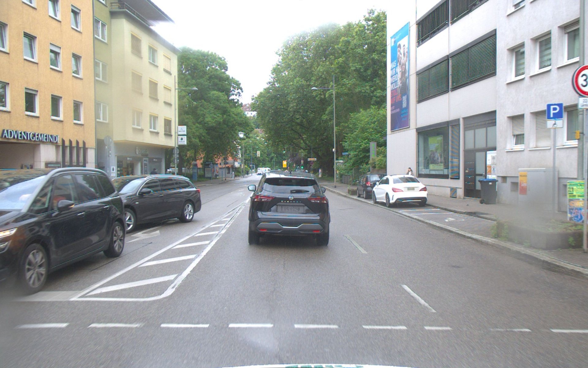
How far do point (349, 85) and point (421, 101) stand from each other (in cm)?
2973

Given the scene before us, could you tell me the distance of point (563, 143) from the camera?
1793cm

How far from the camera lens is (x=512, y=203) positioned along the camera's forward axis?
21094 millimetres

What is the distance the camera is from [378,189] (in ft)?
80.7

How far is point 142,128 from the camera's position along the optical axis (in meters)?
41.2

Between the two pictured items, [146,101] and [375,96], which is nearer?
[146,101]

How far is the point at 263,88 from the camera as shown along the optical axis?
7032 centimetres

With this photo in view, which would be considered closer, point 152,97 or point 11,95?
point 11,95

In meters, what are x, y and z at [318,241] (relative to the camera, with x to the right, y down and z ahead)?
(0.40, 1.20, 10.23)

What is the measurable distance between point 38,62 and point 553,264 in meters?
28.5

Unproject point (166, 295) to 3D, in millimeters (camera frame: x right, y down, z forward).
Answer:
(-1878, 1543, 7005)

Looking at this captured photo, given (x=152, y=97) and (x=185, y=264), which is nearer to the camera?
(x=185, y=264)

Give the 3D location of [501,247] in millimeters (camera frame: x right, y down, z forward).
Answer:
(4673, 1466, 11411)

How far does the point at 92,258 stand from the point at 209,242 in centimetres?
386

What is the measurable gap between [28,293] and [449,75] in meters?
25.1

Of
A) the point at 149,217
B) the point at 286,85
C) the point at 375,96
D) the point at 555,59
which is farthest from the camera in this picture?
the point at 286,85

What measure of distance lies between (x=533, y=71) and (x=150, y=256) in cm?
1650

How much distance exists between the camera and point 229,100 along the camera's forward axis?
7399 centimetres

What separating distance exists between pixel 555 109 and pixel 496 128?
8982 mm

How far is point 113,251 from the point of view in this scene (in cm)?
899

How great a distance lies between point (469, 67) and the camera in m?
25.0

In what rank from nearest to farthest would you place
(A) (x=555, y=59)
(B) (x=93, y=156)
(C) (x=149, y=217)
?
(C) (x=149, y=217), (A) (x=555, y=59), (B) (x=93, y=156)

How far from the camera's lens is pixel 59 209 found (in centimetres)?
783
